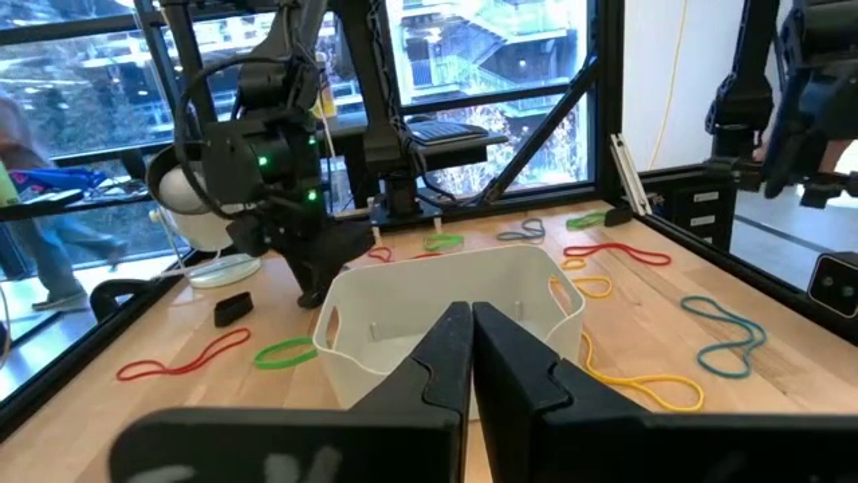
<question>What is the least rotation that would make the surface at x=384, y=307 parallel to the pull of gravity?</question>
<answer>4°.</answer>
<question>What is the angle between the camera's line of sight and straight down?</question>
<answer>69°.</answer>
